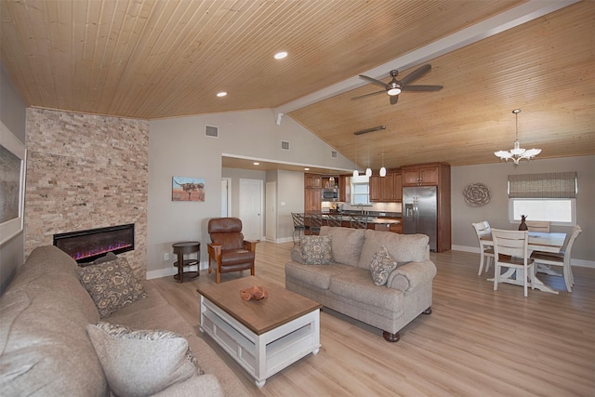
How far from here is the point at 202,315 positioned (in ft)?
9.21

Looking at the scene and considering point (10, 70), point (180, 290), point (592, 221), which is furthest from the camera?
point (592, 221)

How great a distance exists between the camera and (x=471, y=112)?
4918 millimetres

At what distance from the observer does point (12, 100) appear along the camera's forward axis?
255cm

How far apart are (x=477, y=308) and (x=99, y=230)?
5.39 metres

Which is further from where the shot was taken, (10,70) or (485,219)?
(485,219)

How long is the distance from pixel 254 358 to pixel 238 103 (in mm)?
4283

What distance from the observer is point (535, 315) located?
126 inches

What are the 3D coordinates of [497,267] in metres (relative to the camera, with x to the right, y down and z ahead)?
(3.09, 1.06, 4.08)

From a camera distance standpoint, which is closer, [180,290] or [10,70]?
[10,70]

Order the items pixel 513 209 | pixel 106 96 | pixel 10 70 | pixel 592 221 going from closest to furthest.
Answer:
pixel 10 70
pixel 106 96
pixel 592 221
pixel 513 209

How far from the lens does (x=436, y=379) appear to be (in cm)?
209

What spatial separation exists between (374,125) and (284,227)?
4.13 meters

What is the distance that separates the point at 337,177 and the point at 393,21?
6.66 meters

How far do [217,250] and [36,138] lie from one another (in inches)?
109

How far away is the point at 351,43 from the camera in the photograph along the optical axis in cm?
318

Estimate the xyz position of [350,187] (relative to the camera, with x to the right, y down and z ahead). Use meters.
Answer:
(1.86, -0.40, 9.37)

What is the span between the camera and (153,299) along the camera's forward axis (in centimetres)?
244

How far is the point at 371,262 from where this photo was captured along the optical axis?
308cm

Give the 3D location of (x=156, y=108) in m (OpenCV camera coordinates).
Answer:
(-2.11, -1.35, 3.96)

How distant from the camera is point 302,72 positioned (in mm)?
3900

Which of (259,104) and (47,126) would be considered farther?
(259,104)

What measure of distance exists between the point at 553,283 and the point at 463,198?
3169 mm
